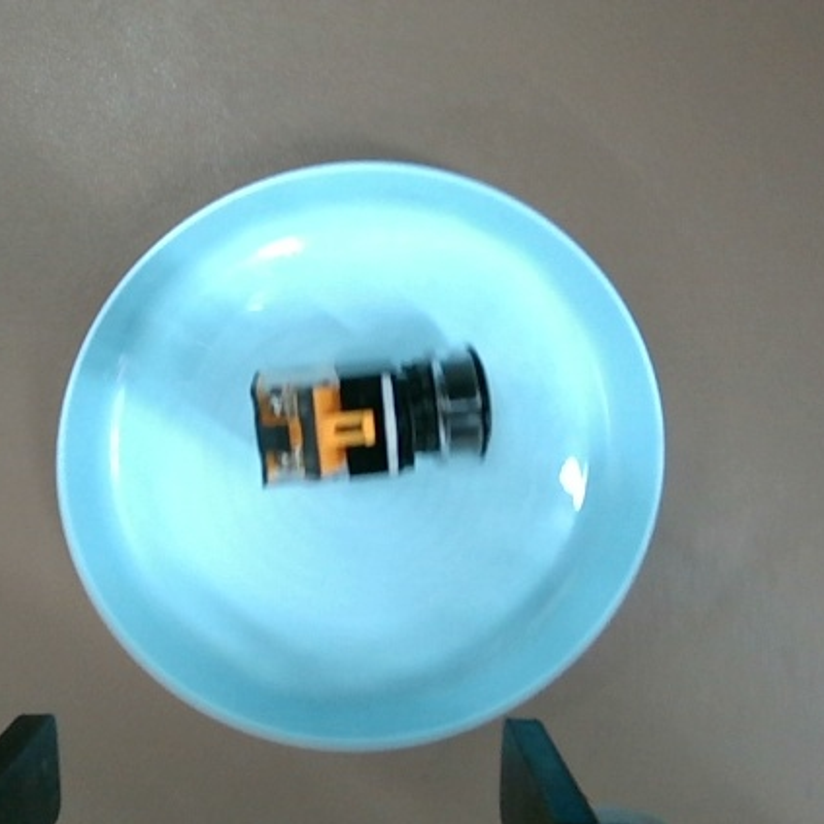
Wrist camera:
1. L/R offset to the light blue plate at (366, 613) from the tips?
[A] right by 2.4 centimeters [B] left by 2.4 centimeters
A
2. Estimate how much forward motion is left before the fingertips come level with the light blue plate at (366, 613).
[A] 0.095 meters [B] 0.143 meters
A
